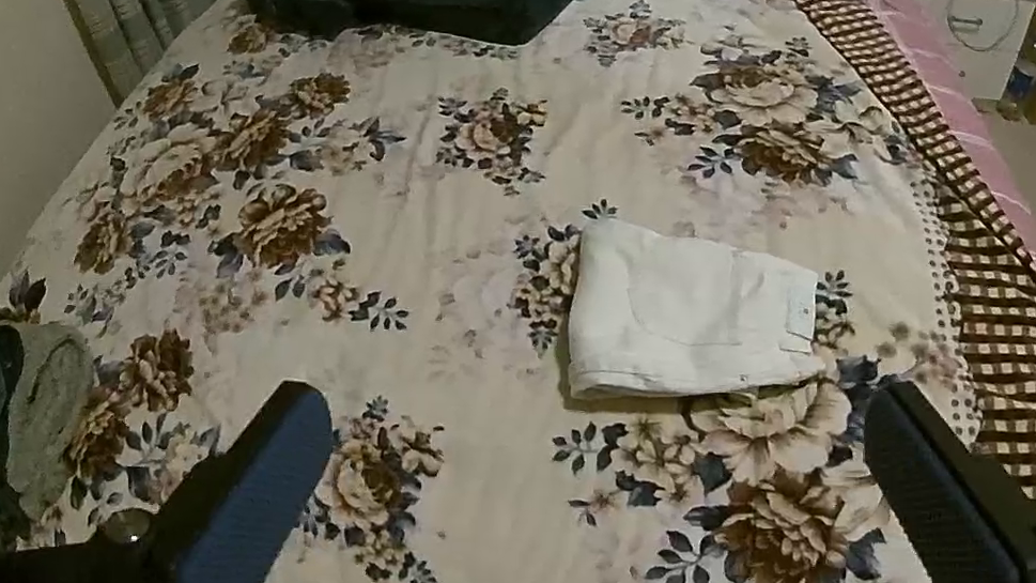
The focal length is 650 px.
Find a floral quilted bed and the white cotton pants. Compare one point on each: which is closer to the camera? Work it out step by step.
Floral quilted bed: at (418, 558), depth ~ 69.0 cm
White cotton pants: at (690, 321), depth ~ 92.2 cm
Comparison: 69.0 < 92.2
Closer to the camera: floral quilted bed
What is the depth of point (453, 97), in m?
1.314
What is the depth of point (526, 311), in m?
0.948
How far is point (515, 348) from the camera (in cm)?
90.7
